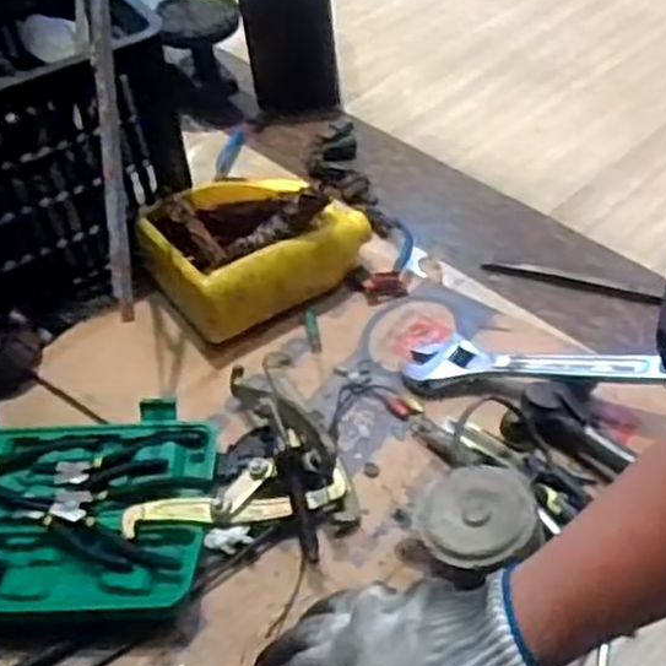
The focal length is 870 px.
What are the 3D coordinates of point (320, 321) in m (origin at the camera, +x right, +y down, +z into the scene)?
(-0.012, -0.012, 0.982)

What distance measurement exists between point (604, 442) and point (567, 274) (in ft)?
0.925

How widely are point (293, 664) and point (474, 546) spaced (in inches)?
10.65

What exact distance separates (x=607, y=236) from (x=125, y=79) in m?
0.594

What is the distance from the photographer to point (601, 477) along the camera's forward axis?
2.590 feet

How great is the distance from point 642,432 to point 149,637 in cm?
50.0

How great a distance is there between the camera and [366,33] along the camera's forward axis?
149.4cm

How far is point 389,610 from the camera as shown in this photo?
45.9 cm

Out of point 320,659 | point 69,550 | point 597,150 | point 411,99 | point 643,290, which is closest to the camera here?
point 320,659

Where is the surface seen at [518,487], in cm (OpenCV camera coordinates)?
(15.8, 13.1, 72.7)

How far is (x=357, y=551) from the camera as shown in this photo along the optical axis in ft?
2.575

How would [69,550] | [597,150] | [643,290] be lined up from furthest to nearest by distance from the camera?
[597,150]
[643,290]
[69,550]

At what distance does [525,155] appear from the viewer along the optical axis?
4.006 ft

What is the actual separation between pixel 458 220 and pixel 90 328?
0.466 metres

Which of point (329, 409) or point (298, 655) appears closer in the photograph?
point (298, 655)

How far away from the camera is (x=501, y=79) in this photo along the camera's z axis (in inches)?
53.55

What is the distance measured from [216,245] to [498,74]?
2.075 ft

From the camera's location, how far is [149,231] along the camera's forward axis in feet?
3.163

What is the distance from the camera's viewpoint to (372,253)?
3.407 feet

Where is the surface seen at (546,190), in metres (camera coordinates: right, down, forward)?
(0.288, -0.191, 1.153)

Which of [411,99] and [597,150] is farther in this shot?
[411,99]

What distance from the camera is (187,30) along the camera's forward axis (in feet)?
4.000
